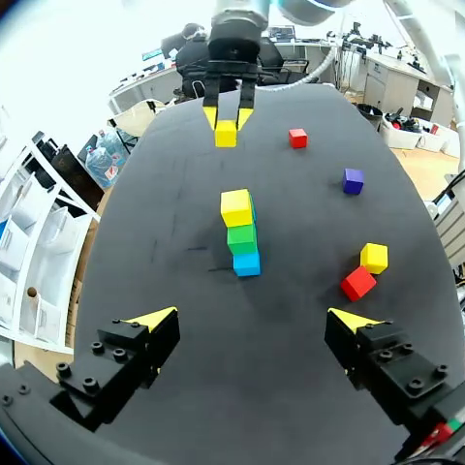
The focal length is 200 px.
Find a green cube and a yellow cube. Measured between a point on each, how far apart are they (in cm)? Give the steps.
Green cube: pixel (240, 236), depth ≈ 23.1 cm
Yellow cube: pixel (236, 212), depth ≈ 21.8 cm
Difference across the image ≈ 2.6 cm
Depth difference = 23.1 - 21.8 = 1.3 cm
Total distance = √(difference across the image² + depth difference²) = √(2.6² + 1.3²) = 2.9 cm
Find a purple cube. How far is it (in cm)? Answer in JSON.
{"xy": [353, 176], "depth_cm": 29.3}
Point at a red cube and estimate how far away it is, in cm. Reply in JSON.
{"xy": [359, 281], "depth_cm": 21.4}
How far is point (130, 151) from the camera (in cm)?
153.5
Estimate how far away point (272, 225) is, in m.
0.305
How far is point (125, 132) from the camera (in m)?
1.398
